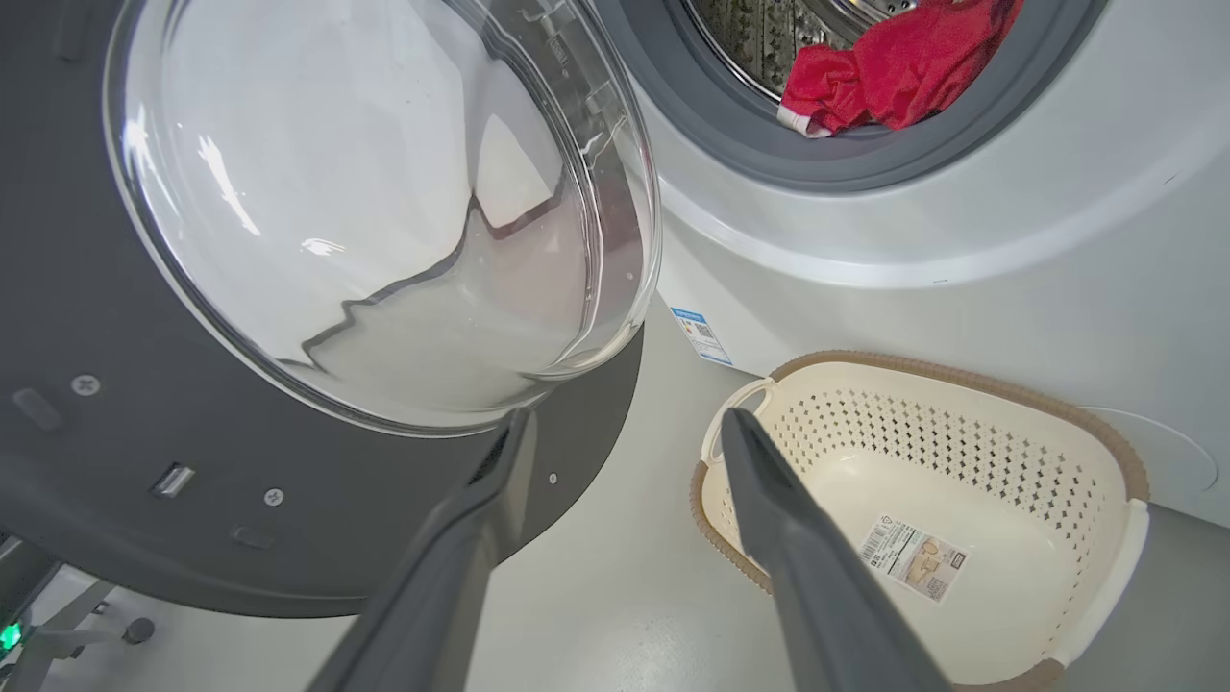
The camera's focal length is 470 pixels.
Measure the width of the small warning sticker at (903, 554) from the image. Round it. Use a full sentence.
=> To grasp the small warning sticker at (903, 554), the gripper must open about 2 in.
The washing machine at (993, 241) or the cream basket at (920, 443), which one's closer? Use a full sentence.
=> Looking at the cream basket at (920, 443) and the washing machine at (993, 241), what sits nearer the lens is the washing machine.
What's the z-distance of the small warning sticker at (903, 554) from the camera? Round it. Use a full sentence.
=> Looking through the camera, the small warning sticker at (903, 554) is about 18 in away.
